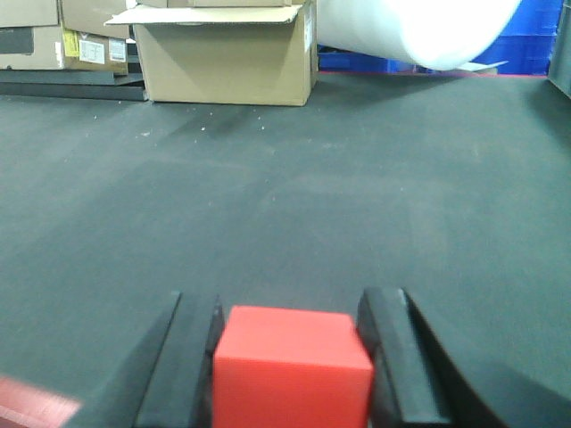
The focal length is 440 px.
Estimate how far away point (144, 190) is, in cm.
78.8
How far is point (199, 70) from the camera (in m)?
1.155
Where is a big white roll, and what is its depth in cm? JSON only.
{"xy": [419, 27], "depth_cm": 107.1}
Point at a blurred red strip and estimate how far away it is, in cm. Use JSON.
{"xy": [31, 404], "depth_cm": 41.4}
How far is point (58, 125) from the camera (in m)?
1.128
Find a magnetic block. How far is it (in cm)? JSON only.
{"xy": [293, 369], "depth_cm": 8.8}
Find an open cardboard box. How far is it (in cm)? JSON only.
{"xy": [227, 58], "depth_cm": 112.3}
